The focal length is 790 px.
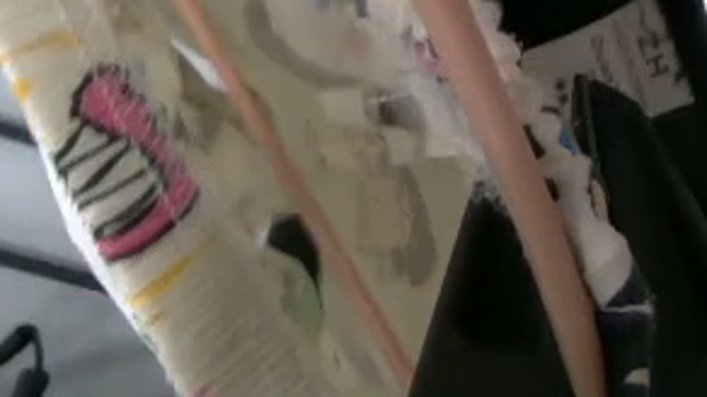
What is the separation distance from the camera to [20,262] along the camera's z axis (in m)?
1.027

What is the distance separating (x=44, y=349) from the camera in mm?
1023

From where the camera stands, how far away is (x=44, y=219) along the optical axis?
104.3 cm

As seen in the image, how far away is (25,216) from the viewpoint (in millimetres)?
1037
